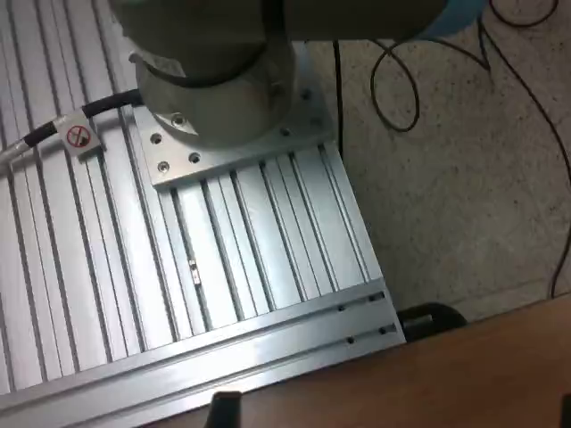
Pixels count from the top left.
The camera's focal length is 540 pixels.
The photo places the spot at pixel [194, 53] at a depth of 39.0 cm.
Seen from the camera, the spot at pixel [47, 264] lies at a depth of 51.6 cm.
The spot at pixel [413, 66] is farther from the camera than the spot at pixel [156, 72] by 95.5 cm.
